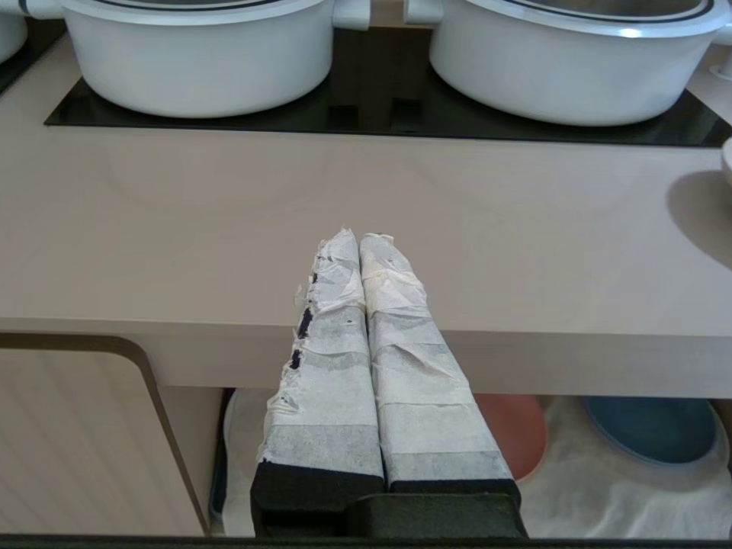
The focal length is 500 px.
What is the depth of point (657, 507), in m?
0.719
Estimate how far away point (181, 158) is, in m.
0.515
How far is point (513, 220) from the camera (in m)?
0.461
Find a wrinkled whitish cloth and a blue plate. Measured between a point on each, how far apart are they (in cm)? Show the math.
Wrinkled whitish cloth: pixel (598, 494), depth ≈ 72.4 cm
Blue plate: pixel (659, 428), depth ≈ 77.5 cm
Difference across the image ≈ 15.0 cm
Depth difference = 77.5 - 72.4 = 5.1 cm
Distance = sqrt(difference across the image^2 + depth difference^2) = sqrt(15.0^2 + 5.1^2) = 15.8 cm
